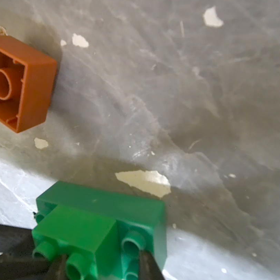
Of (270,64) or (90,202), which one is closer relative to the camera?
(270,64)

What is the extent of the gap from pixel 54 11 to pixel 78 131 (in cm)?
4.6

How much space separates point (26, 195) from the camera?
0.128m

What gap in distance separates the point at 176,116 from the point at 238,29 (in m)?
0.030

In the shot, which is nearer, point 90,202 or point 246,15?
point 246,15

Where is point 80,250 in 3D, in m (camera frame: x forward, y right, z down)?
(0.082, -0.022, 0.037)

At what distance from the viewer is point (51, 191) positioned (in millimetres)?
107

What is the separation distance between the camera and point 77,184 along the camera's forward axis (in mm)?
110

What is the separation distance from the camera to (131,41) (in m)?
0.081

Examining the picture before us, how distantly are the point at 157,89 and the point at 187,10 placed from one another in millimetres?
24

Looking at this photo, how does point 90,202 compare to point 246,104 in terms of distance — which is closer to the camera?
point 246,104

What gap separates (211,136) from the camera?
0.276ft

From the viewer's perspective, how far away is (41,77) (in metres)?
0.087

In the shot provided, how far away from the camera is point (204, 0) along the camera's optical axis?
71 mm

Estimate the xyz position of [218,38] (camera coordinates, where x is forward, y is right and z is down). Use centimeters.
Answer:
(7.4, 2.2, -2.8)

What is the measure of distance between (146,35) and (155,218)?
6.2 cm

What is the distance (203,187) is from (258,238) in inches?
0.93

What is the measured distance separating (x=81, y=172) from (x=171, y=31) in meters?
0.066

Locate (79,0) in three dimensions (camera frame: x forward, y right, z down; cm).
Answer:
(8.0, -2.2, -4.7)

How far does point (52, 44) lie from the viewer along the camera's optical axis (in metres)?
0.089

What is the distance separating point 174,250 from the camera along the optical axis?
0.338 feet
